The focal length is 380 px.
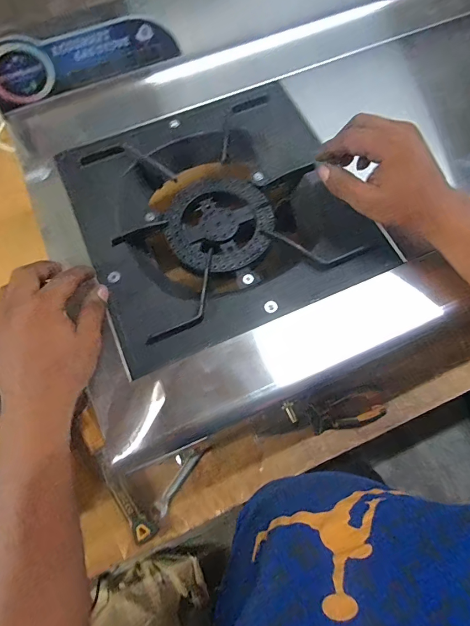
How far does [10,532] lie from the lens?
10.82 inches

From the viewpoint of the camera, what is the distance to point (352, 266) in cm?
38.3

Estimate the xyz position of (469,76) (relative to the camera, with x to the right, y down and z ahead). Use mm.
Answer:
(456, -462, 739)

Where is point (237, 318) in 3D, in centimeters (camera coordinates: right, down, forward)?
(0.2, 0.5, 37.8)

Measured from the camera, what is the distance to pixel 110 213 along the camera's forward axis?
42.6 cm

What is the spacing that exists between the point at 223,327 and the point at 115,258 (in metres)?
0.141

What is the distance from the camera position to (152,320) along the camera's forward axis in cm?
37.8

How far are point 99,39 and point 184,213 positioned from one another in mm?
216

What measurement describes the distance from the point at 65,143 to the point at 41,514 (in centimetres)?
44.0

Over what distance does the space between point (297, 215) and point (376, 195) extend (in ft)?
0.376

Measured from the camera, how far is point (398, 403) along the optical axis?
62.4 centimetres

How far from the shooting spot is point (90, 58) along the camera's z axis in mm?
446

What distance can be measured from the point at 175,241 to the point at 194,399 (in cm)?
19.5

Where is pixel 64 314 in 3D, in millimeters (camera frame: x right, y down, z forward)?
(-140, 2, 310)

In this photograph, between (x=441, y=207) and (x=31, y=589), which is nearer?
(x=31, y=589)

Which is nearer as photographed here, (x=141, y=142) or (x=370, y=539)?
(x=370, y=539)

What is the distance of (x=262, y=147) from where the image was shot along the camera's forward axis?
0.472 metres

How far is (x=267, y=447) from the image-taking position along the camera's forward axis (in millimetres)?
608

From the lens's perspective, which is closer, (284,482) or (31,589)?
(31,589)

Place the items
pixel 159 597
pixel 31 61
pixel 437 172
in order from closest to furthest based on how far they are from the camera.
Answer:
pixel 437 172
pixel 31 61
pixel 159 597

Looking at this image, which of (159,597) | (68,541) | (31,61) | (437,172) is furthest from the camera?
(159,597)

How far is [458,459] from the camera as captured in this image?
4.335 ft

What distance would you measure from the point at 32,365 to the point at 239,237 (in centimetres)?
26.3
